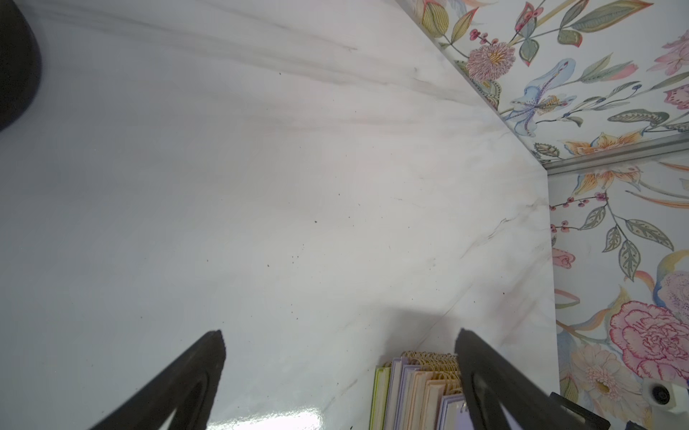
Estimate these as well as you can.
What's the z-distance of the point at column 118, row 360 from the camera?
It's roughly 14.3 cm from the lens.

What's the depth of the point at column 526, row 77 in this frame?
48.8 cm.

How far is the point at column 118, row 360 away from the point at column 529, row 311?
roughly 65.5 cm

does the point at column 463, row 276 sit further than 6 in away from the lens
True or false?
true

